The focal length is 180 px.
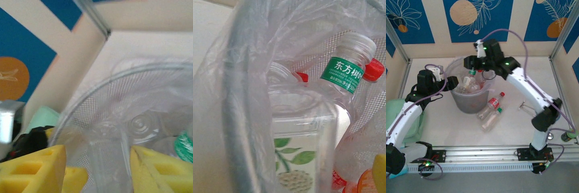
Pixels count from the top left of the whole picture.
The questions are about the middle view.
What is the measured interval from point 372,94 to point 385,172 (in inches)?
5.85

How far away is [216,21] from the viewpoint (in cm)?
42.5

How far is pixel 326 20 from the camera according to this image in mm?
164

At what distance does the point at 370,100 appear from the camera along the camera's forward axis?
21.7 centimetres

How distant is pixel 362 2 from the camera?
154 mm

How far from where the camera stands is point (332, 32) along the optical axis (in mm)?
176

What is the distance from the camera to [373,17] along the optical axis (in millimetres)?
164

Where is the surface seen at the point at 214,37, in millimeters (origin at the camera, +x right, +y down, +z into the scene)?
(-166, -132, 403)

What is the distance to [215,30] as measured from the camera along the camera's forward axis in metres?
0.413

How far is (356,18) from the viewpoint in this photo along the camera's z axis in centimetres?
16.4

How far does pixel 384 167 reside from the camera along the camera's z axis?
8.1 cm

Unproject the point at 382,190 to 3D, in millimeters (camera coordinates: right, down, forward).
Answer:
(44, 45, 83)

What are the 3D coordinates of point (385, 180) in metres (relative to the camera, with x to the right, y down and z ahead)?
(0.044, 0.039, 0.080)
